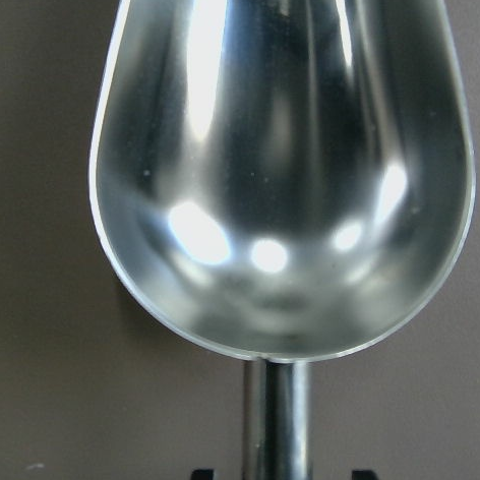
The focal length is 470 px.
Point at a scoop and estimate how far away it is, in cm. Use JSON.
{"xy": [283, 157], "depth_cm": 14.8}
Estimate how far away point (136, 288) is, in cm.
11.6
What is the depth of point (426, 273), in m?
0.13
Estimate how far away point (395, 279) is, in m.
0.13
